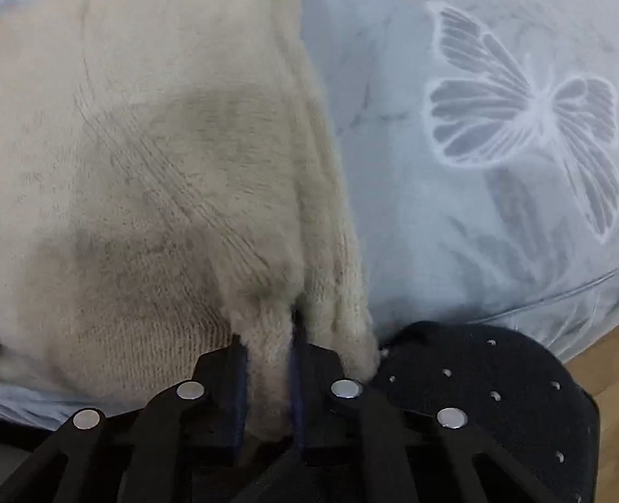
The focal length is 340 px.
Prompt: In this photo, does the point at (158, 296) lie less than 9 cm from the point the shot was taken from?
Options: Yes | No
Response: No

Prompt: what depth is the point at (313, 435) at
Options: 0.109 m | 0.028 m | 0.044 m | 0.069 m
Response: 0.069 m

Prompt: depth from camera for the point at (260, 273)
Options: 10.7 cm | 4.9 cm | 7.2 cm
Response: 10.7 cm

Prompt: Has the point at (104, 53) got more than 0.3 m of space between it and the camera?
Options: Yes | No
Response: No

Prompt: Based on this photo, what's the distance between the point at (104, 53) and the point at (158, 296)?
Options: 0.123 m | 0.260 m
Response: 0.123 m

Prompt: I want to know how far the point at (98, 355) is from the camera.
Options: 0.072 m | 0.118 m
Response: 0.118 m

